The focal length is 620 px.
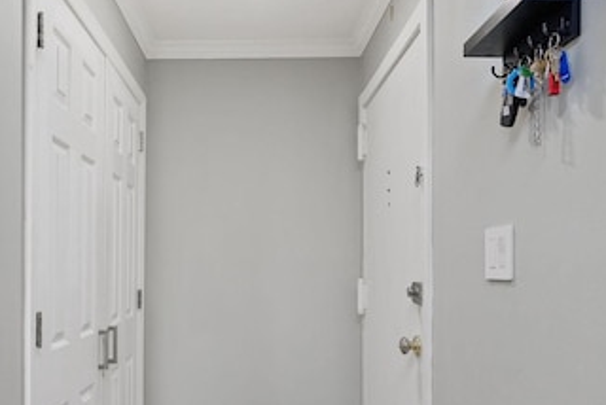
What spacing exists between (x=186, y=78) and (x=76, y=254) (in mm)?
1513

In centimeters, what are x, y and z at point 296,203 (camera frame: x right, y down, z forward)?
(-4, 1, 318)

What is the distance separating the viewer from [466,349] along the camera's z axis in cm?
161

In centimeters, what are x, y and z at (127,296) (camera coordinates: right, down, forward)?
(-79, 42, 270)

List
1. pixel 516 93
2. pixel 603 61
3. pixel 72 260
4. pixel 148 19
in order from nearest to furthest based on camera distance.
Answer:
pixel 603 61, pixel 516 93, pixel 72 260, pixel 148 19

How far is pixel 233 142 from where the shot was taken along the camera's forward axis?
3180 mm

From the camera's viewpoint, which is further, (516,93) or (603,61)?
(516,93)

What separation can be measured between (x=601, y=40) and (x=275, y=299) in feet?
7.46

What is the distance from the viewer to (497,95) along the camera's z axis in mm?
1490

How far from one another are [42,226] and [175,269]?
1.53m

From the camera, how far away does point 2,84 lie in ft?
4.49

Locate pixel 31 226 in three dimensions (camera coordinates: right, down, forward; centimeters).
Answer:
(-67, 6, 149)

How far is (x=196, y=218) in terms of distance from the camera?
123 inches

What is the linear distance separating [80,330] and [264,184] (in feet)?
4.70

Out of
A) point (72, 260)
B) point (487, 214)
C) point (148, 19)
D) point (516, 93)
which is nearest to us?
point (516, 93)

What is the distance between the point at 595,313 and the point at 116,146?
195cm

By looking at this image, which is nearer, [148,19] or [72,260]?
[72,260]

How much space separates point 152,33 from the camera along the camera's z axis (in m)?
3.05

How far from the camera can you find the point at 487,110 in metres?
1.54

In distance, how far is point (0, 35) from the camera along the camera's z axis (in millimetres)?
1370

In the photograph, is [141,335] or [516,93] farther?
[141,335]

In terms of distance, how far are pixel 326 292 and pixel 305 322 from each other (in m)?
0.19

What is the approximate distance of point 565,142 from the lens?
1180mm
